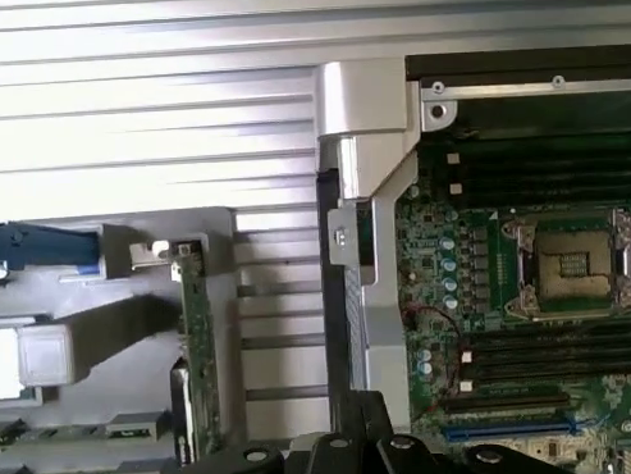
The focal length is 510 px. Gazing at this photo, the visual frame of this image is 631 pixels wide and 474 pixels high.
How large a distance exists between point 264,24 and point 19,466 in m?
0.38

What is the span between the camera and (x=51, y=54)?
1.247ft

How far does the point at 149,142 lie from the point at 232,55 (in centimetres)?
8.9

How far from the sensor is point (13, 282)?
36.9 cm

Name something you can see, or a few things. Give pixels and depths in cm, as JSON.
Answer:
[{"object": "blue rail", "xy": [27, 246], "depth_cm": 25.8}]

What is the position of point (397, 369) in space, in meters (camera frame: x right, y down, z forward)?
(0.034, 0.055, 0.207)

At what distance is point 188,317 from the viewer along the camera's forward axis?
29.9cm

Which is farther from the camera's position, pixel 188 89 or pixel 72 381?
pixel 188 89

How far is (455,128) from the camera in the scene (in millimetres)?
324

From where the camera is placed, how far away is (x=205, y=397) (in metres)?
0.32

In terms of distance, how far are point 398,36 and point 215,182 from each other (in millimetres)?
173

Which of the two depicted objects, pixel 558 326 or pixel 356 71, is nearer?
pixel 356 71

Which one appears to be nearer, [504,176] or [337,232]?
[337,232]

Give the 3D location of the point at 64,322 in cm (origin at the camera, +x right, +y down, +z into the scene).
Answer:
(-12.0, 4.1, 23.8)

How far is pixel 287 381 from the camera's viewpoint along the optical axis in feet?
1.23

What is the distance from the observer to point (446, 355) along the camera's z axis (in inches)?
14.05

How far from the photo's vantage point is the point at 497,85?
21.1cm

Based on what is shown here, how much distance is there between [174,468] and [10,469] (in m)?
0.12
